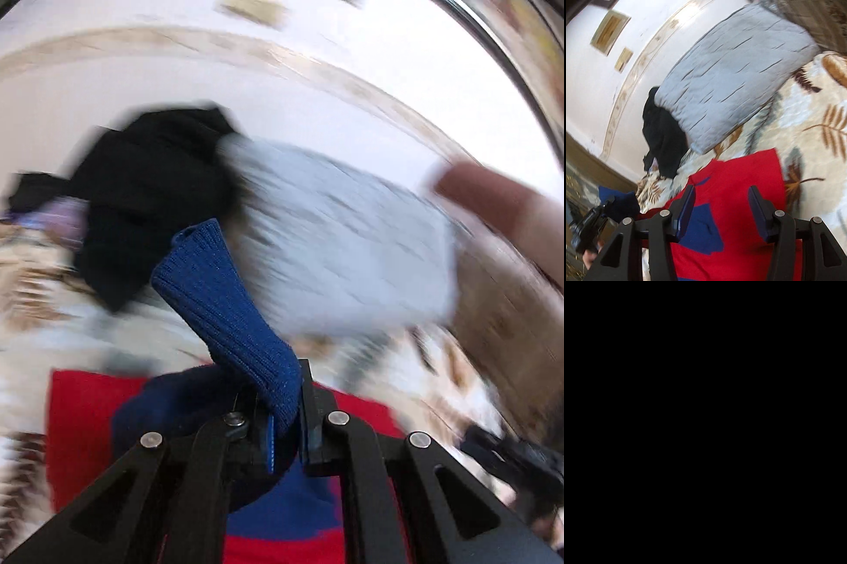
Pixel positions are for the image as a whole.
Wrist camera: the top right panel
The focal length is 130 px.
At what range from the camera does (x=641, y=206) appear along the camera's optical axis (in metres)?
0.699

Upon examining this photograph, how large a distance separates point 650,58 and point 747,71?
66.2cm

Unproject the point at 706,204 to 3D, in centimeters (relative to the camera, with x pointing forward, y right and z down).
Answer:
(28.2, -0.2, 14.7)

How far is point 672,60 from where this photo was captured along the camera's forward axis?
0.674m

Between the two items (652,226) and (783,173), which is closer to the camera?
(652,226)

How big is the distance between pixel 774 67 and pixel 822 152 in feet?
0.840

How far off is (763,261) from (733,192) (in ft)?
0.485

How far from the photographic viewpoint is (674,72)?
0.449 metres

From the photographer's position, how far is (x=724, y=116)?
35.8cm

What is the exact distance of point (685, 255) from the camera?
222 millimetres

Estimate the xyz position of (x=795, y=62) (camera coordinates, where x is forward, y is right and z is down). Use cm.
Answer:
(26.4, 24.2, -23.2)

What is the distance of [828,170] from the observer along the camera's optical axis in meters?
0.129

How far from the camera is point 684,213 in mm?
79

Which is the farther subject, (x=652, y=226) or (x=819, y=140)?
(x=819, y=140)

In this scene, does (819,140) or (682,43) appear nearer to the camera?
(819,140)

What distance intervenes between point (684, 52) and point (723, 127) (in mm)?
581

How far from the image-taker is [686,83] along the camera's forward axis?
0.420 m

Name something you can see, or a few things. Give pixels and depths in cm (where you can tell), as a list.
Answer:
- leaf-patterned blanket (837, 134)
- blue sleeve (618, 205): 21.1 cm
- white wall (588, 86)
- black garment (661, 134): 59.4 cm
- grey quilted pillow (729, 86): 34.6 cm
